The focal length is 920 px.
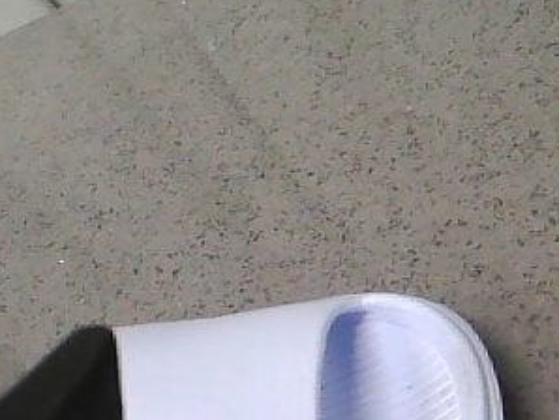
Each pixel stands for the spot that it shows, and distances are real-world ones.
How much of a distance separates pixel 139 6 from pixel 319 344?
388 mm

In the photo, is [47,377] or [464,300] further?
[464,300]

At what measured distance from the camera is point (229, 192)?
43.0 cm

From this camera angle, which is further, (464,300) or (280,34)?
(280,34)

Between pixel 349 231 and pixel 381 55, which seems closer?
pixel 349 231

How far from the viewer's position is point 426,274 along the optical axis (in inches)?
13.18

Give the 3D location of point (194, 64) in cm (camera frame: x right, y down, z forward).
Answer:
(-4.9, -8.3, 52.5)

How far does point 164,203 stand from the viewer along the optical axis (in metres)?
0.451

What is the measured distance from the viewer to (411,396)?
11.16 inches

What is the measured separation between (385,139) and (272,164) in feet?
0.195

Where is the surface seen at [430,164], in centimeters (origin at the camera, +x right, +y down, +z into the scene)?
(6.2, -1.9, 37.0)

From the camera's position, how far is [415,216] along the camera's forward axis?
1.167 feet

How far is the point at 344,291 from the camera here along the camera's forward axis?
1.152ft

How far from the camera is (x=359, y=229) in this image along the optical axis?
0.368m

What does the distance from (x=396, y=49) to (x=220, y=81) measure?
0.110 metres

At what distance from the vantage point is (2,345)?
44.5cm

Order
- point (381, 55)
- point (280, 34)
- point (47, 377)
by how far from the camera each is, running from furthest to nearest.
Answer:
point (280, 34), point (381, 55), point (47, 377)

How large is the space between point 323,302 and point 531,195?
0.088 metres

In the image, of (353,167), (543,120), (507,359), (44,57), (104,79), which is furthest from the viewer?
(44,57)

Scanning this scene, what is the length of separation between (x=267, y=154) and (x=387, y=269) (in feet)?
0.359

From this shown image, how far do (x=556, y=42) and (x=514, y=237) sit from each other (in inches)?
3.98

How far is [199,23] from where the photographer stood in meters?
0.555

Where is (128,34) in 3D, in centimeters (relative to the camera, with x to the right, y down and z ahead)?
(-9.8, -11.4, 59.6)
